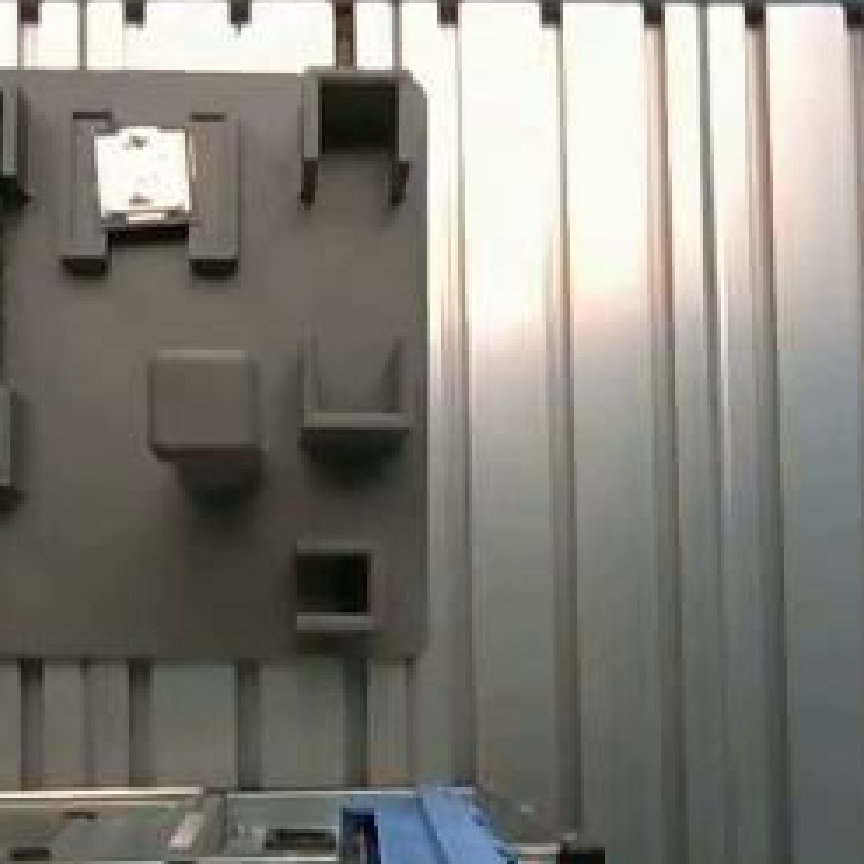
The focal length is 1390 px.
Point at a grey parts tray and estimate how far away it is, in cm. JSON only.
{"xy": [187, 407], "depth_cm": 37.1}
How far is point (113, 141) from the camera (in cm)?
50.1
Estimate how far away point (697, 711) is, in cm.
52.2
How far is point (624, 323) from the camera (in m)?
0.529
